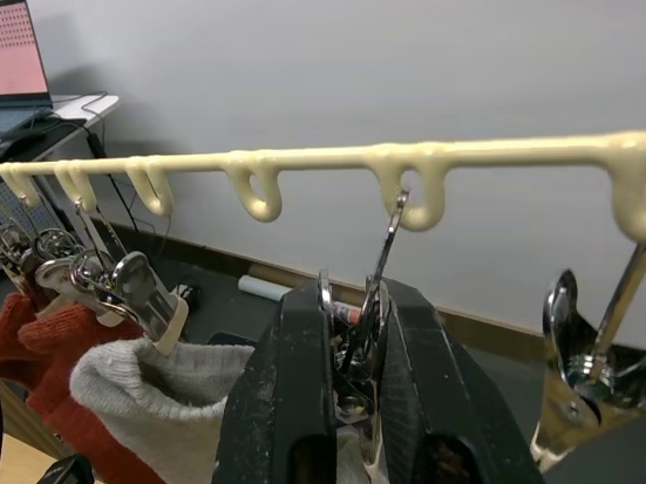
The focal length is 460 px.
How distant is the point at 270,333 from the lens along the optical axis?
0.252 feet

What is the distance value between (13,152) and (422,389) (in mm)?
1067

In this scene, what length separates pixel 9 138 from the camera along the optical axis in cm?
91.3

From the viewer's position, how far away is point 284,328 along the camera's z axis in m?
0.075

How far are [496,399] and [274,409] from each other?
3.2 cm

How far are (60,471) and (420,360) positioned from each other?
0.403 ft

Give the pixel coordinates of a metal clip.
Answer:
[380, 271]

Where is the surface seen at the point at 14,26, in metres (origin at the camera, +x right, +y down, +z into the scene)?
(-0.702, -0.491, 0.995)

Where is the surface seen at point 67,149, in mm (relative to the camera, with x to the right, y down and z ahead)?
(-608, -220, 1051)

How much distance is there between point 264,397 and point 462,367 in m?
0.030

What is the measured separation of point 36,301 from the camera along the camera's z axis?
16.9 centimetres

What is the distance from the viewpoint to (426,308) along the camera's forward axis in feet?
0.270

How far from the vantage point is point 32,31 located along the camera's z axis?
0.983 m

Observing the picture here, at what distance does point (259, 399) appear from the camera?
6.5 centimetres

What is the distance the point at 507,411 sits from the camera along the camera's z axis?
65mm
